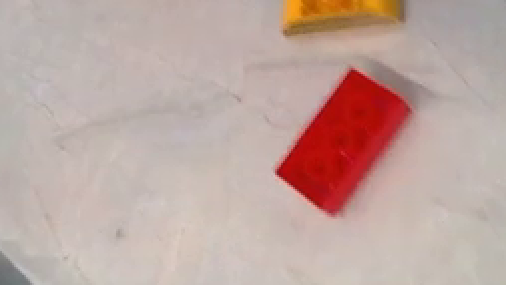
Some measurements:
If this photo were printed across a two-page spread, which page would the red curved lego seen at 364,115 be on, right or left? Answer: right
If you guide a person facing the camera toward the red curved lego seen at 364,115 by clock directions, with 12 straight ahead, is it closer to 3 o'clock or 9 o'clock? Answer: 9 o'clock
